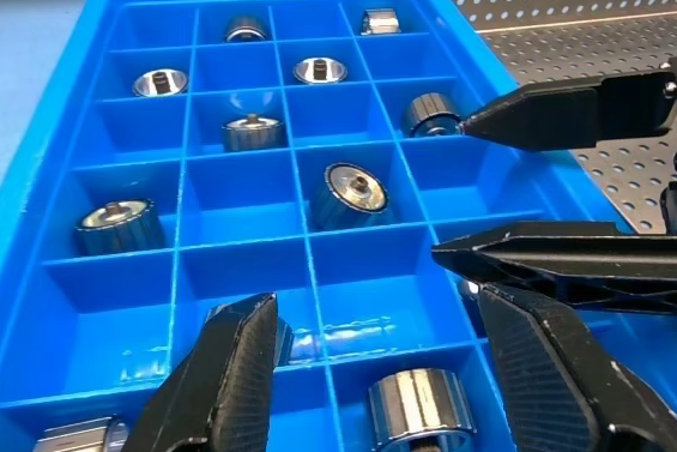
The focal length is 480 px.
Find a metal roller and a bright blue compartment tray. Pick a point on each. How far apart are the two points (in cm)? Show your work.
Metal roller: at (419, 409), depth: about 14.7 cm
Bright blue compartment tray: at (62, 337), depth: about 17.7 cm
Offset across the image: about 13.0 cm
Depth offset = 17.7 - 14.7 = 3.0 cm
Straight-line distance = sqrt(offset across the image^2 + depth offset^2) = sqrt(13.0^2 + 3.0^2) = 13.3 cm
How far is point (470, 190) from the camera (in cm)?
25.3
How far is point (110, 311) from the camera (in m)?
0.195
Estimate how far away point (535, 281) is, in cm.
13.8
